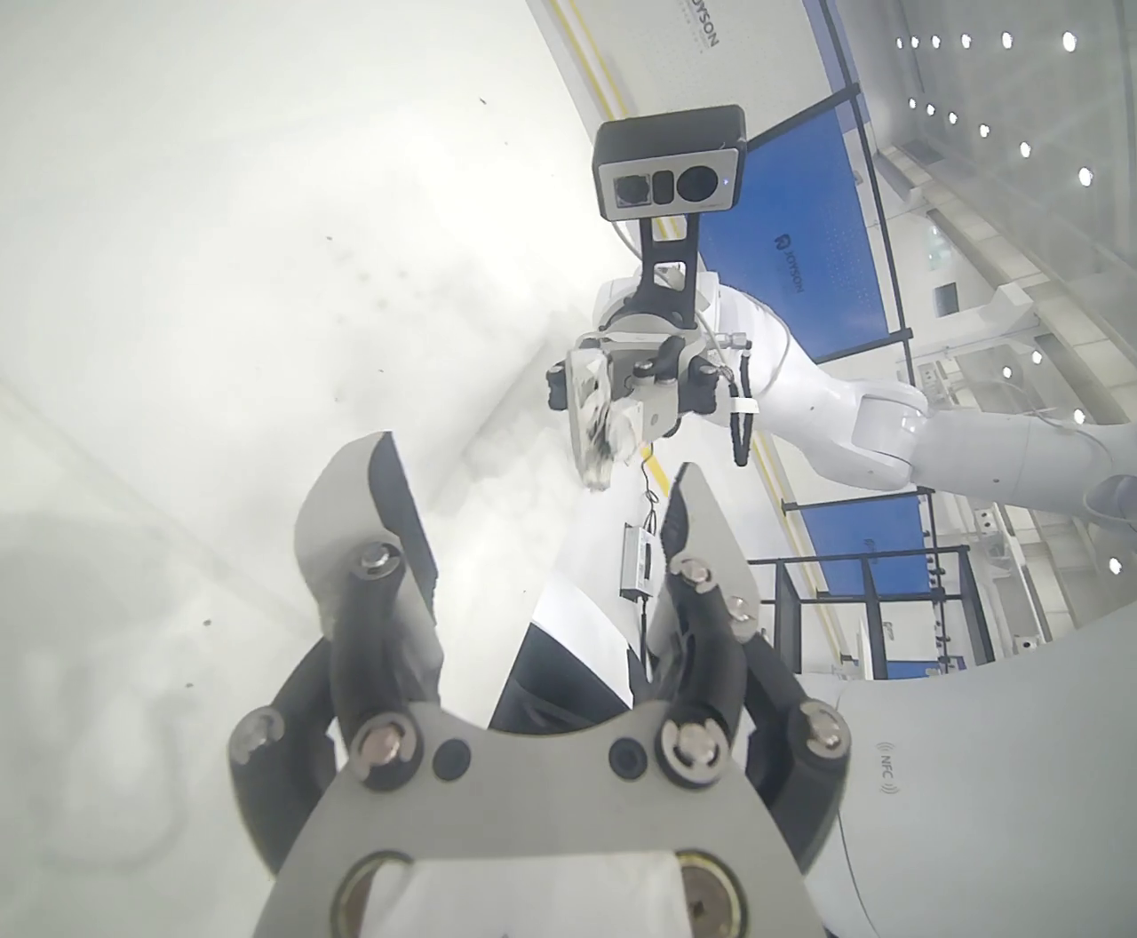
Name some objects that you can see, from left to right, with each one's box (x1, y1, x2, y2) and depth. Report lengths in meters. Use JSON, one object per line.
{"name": "blue partition panel", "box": [701, 111, 888, 357], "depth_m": 2.476}
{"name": "black metal frame", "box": [747, 540, 994, 680], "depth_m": 1.847}
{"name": "blue partition panel", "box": [801, 497, 929, 594], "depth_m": 3.552}

